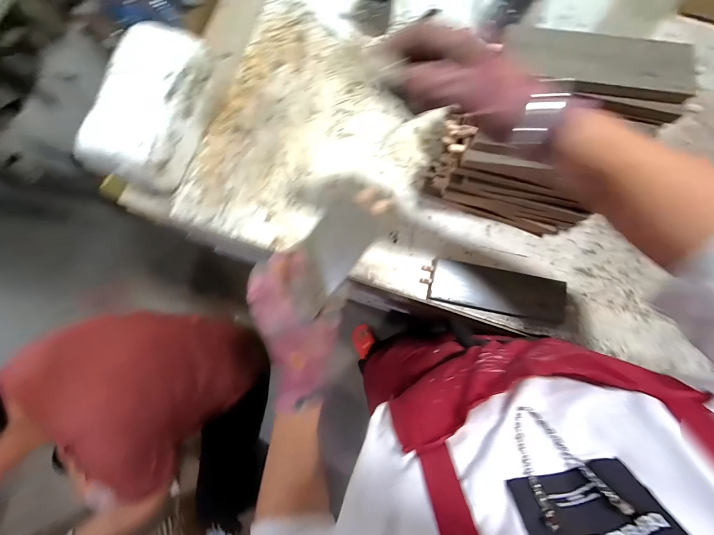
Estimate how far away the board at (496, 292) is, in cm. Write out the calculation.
Edges: (429, 278), (567, 305)
Real span ≈ 21.5 cm
Apparent span = √((567 - 429)² + (305 - 278)²) = 141 px
Focal length ≈ 310 px
Depth = focal length × real span / apparent span = 310 × 21.5 / 141 = 47.3 cm
